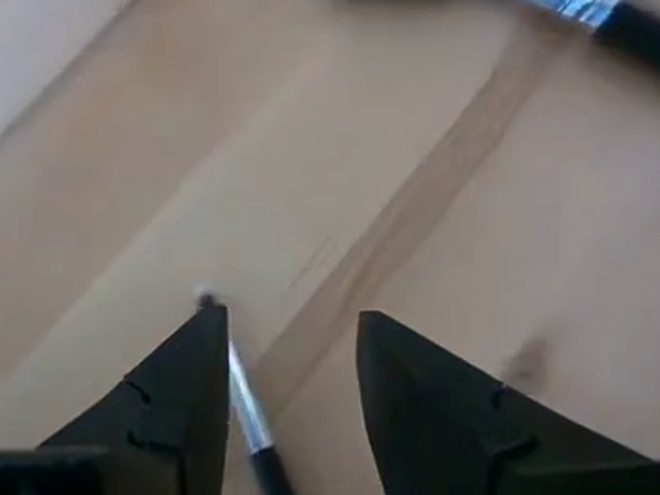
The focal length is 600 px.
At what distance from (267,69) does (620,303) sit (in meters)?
0.102

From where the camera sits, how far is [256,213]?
14.5 cm

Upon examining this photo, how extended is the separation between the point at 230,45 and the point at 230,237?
0.057 m

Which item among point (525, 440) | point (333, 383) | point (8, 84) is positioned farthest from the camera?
point (8, 84)

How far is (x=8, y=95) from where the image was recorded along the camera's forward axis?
0.151m

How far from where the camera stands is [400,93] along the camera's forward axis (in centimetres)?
15.9

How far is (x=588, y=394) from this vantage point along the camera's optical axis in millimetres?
136

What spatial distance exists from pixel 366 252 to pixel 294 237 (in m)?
0.017

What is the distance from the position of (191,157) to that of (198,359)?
0.079 m

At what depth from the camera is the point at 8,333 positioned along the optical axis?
0.131m

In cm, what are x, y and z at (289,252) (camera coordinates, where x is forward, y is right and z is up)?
(14.2, -1.0, -0.1)

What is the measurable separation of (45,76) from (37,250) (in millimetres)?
51

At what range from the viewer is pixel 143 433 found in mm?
61

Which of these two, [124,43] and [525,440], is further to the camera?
[124,43]

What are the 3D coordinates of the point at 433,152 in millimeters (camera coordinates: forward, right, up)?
(153, 25, 24)

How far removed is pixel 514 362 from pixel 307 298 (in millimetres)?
47

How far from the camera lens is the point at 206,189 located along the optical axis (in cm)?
14.6

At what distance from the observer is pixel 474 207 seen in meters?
0.149

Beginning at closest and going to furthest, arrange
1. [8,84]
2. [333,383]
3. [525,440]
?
[525,440]
[333,383]
[8,84]

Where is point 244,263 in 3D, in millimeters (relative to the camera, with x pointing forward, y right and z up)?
(140, -20, -4)

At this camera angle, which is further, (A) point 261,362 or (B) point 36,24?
(B) point 36,24

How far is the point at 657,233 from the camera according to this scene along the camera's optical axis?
5.89 inches

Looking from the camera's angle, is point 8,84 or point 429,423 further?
point 8,84
